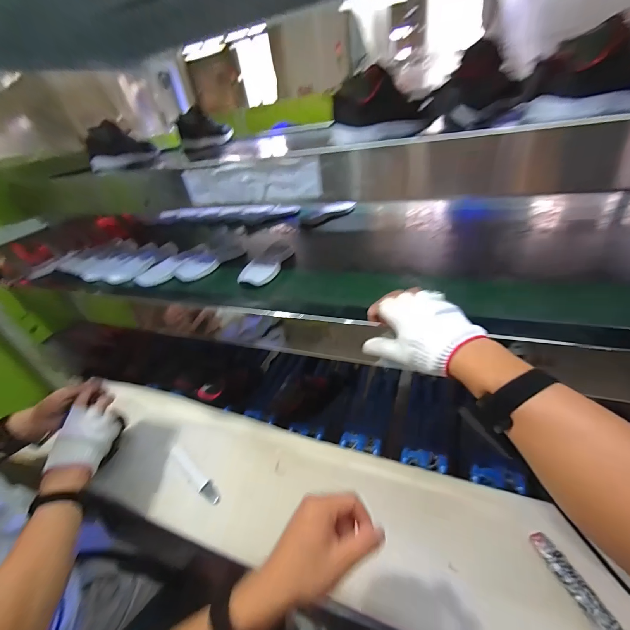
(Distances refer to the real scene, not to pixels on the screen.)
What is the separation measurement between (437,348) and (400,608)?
1.269 ft

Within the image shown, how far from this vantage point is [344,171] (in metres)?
1.045

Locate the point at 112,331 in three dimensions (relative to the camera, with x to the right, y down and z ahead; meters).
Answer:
(-0.707, 0.058, 1.042)

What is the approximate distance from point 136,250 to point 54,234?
0.259 metres

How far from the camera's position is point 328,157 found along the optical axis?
40.75 inches

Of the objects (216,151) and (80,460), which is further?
(216,151)

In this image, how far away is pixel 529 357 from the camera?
880 millimetres

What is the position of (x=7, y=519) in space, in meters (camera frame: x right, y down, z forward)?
(-0.521, 0.347, 0.505)

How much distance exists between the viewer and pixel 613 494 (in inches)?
8.92

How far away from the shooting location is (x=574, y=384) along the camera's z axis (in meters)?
0.773

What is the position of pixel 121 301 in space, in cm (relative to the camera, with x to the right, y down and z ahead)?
(-65.4, -4.5, 100.8)

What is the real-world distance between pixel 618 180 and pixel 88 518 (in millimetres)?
1469

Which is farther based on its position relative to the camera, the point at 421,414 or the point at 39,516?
the point at 421,414

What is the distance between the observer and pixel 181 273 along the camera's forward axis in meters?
0.685

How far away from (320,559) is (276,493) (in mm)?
288

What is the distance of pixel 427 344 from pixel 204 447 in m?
0.549

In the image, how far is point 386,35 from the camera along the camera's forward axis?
77.1 centimetres

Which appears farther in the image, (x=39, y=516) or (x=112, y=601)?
(x=112, y=601)

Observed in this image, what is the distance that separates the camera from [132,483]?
2.005 ft

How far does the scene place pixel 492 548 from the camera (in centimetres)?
45.4

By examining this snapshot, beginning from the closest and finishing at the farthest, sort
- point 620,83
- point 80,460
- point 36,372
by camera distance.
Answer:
point 620,83 < point 80,460 < point 36,372

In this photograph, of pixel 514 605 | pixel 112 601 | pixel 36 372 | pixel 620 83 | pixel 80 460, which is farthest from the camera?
pixel 36 372

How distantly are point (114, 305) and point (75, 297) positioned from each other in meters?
0.142
